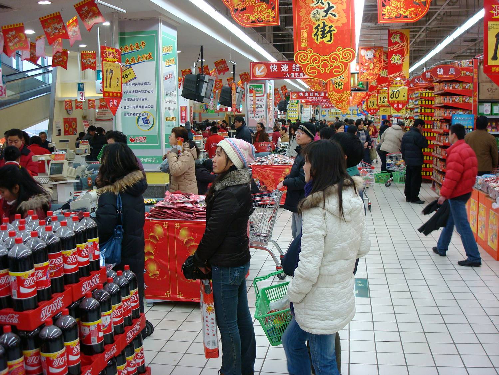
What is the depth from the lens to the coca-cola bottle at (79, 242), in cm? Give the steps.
Opposite edges: (75, 215), (87, 276)
Physical size parallel to the image plane ~ 32.0 cm
Size in the image = sqrt((87 - 75)**2 + (276 - 215)**2) = 62 px
Focal length ~ 460 px
Distance from the camera = focal length * physical size / size in the image = 460 * 32.0 / 62 = 237.4 cm
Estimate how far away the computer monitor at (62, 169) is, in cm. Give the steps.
Opposite edges: (48, 170), (76, 170)
Physical size parallel to the image plane ~ 34.4 cm
Size in the image = 76 - 48 = 28 px
Distance from the camera = focal length * physical size / size in the image = 460 * 34.4 / 28 = 565.1 cm
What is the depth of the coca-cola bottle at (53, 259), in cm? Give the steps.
Opposite edges: (47, 225), (61, 292)
Physical size parallel to the image plane ~ 31.9 cm
Size in the image = sqrt((61 - 47)**2 + (292 - 225)**2) = 68 px
Distance from the camera = focal length * physical size / size in the image = 460 * 31.9 / 68 = 215.8 cm
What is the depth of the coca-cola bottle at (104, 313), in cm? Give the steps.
Opposite edges: (98, 283), (112, 342)
Physical size parallel to the image plane ~ 31.9 cm
Size in the image = sqrt((112 - 98)**2 + (342 - 283)**2) = 61 px
Distance from the camera = focal length * physical size / size in the image = 460 * 31.9 / 61 = 240.6 cm
